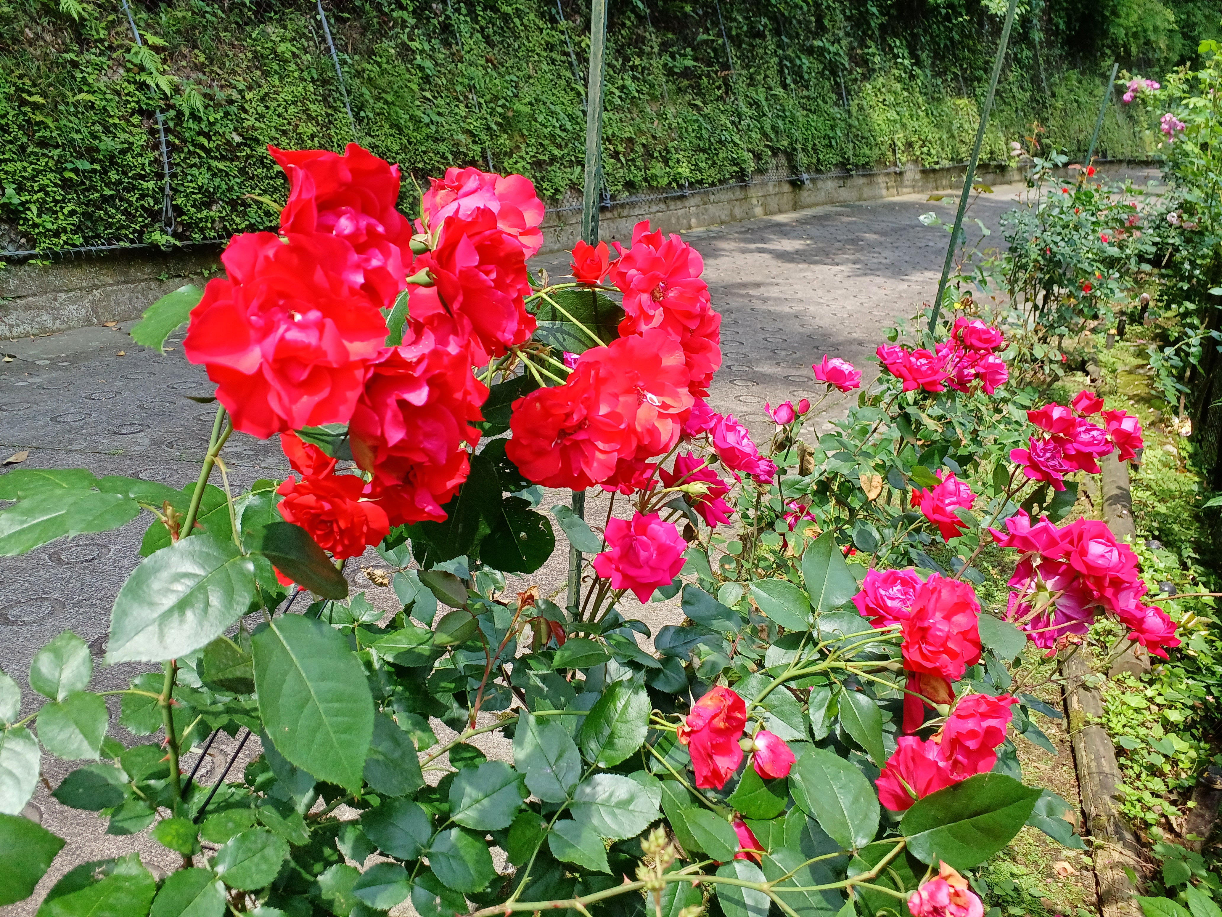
### will need to grip the green rose leaf near (313, 697), how wide is it
Answer in centimeters. Roughly is fine.
Approx. 4 centimetres.

### What depth does the camera see the cluster of pink roses near (1078, 585) at? Answer in centimeters. Roughly is fine.
Approx. 71 centimetres.

### Give me the width of the pink rose near (641, 554), please. Answer in centimeters. Roughly is fine.
Approx. 6 centimetres.

### What's the overall length of the green rose leaf near (313, 697)? Answer in centimeters. Roughly is fine.
Approx. 7 centimetres.

### Work out how far the pink rose near (641, 554) is from the cluster of red roses near (337, 331). Answer in centimeters. Roughly is fine.
Approx. 28 centimetres.

### Planning a pinch grasp: is the cluster of red roses near (337, 331) narrower than the 9.3 centimetres finger gap? True or false?
False.

